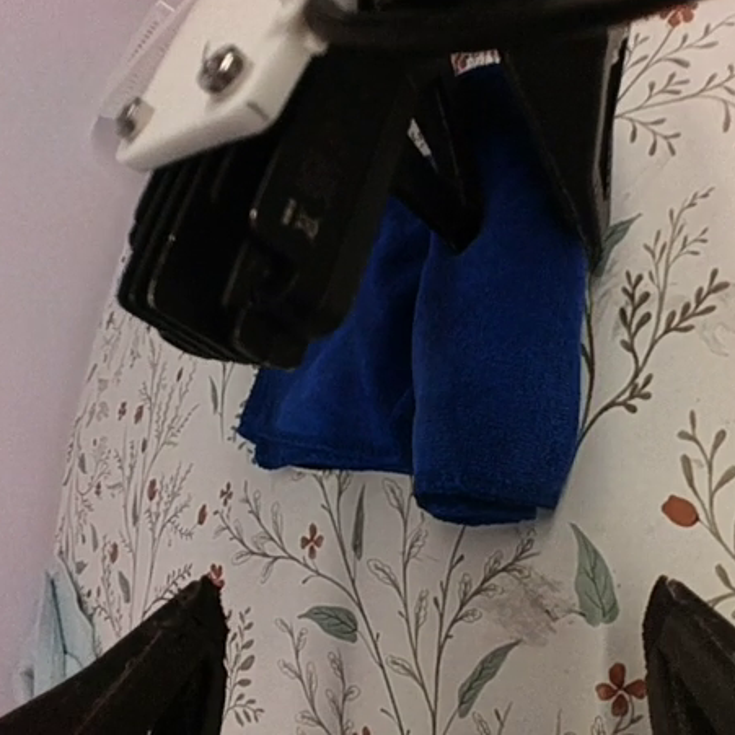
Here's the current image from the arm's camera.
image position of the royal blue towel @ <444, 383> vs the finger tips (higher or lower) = higher
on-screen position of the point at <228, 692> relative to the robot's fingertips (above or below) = below
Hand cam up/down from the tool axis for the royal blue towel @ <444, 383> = up
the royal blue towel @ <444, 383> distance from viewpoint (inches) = 5.7
